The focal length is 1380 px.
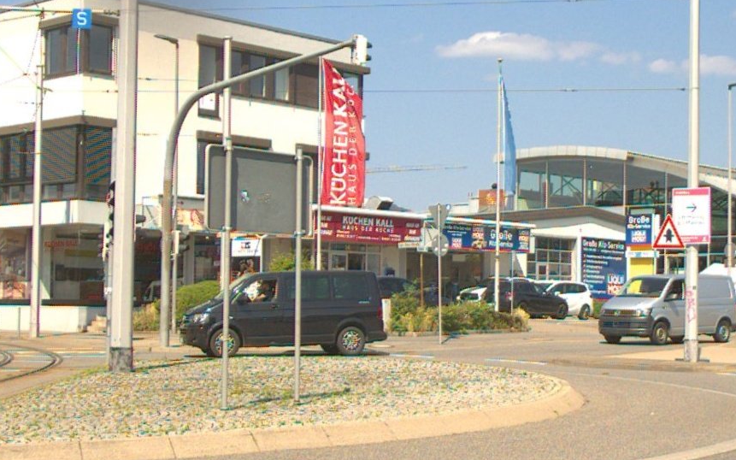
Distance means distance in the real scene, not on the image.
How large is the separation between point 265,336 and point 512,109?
14.5 metres

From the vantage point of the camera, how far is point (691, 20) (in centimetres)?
3094

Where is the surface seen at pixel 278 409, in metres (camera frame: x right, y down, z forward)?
(-0.94, 1.80, 14.50)

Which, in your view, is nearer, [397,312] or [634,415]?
[634,415]

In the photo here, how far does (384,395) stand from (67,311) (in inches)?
1362

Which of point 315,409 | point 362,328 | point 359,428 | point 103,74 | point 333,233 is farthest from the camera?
point 333,233

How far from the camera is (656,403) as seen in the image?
17.2 meters

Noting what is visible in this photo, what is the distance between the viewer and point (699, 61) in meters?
30.9

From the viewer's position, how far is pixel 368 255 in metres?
56.6

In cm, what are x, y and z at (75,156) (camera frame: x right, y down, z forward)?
(-1024, -242, 4877)

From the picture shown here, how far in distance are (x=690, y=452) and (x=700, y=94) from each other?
19785mm

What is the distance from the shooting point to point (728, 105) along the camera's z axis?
175 ft

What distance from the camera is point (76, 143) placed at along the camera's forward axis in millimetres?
48825

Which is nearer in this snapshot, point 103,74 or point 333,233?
point 103,74

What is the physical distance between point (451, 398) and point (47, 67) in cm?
3812

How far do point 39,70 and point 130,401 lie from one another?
30739 mm

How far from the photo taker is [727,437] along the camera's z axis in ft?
44.6

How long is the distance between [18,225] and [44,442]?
38914mm

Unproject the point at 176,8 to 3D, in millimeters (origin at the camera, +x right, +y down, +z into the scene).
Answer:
(-7100, -7842, 51728)

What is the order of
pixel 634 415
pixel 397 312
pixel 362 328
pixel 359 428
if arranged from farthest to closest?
1. pixel 397 312
2. pixel 362 328
3. pixel 634 415
4. pixel 359 428

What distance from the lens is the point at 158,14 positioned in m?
51.2

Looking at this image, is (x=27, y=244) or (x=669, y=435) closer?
(x=669, y=435)

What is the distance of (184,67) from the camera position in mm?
51891
